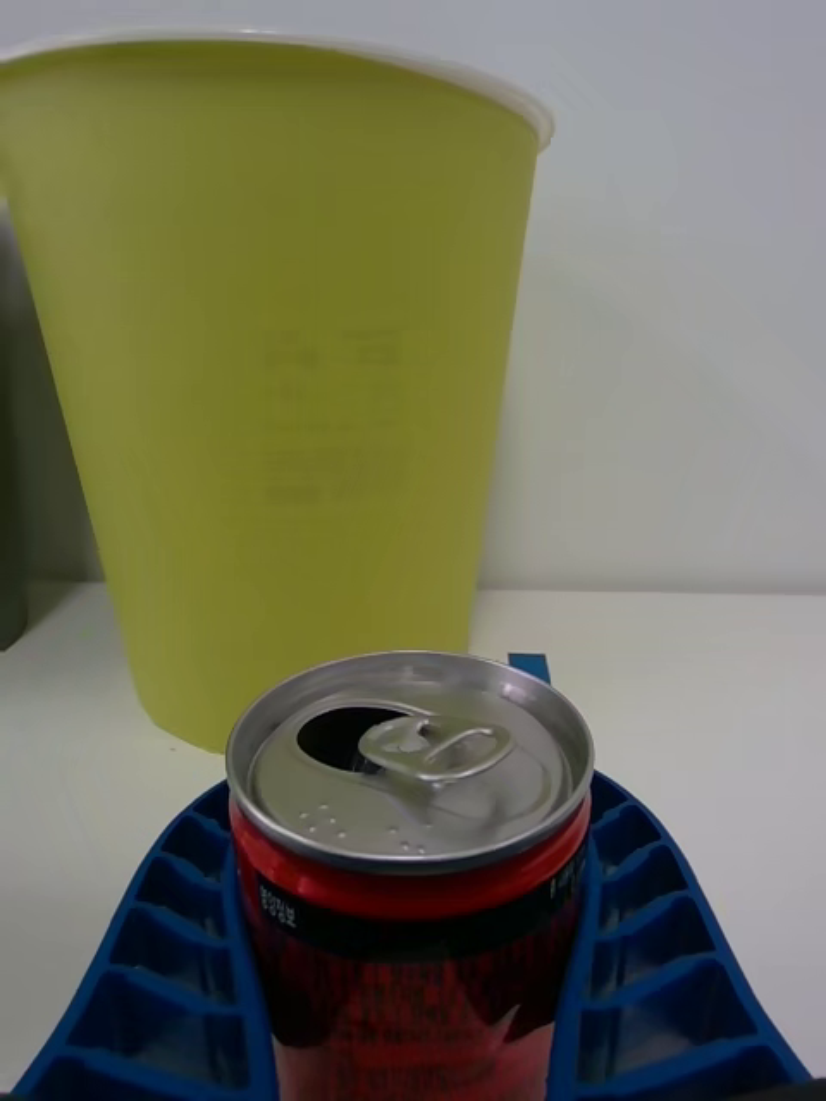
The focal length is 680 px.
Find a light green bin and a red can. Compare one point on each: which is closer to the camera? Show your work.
Light green bin: at (276, 381), depth ~ 21.1 cm
Red can: at (413, 869), depth ~ 8.4 cm
Compare the depths: 8.4 < 21.1
Closer: red can
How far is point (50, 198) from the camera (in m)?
0.20
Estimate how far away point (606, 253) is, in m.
0.36
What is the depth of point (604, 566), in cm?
42.8
